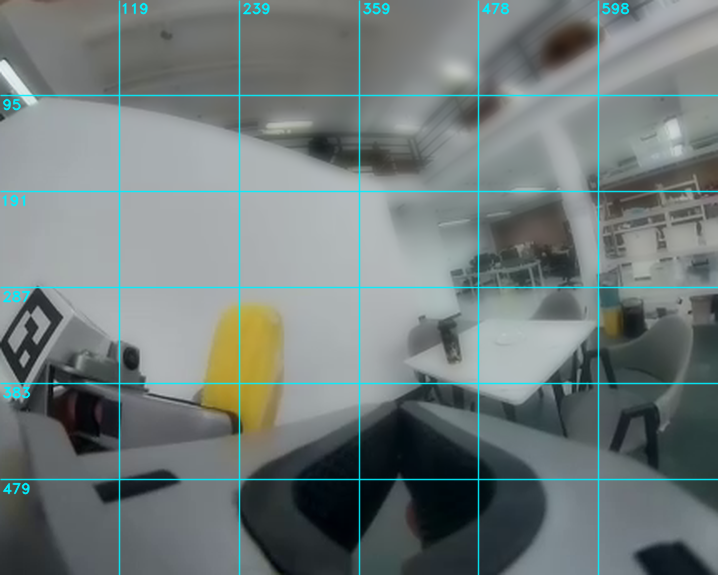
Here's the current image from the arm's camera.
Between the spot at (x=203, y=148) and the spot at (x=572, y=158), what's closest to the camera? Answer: the spot at (x=203, y=148)
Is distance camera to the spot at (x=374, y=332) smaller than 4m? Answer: yes
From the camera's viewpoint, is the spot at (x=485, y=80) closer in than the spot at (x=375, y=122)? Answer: yes
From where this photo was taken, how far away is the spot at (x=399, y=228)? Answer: ~5.35m
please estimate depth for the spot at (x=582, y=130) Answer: ~2.34m
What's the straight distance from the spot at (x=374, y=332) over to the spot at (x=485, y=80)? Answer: ~3.74m
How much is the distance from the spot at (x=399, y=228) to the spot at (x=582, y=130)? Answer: ~3.83m
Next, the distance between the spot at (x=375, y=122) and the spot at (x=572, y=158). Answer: ~4.82m
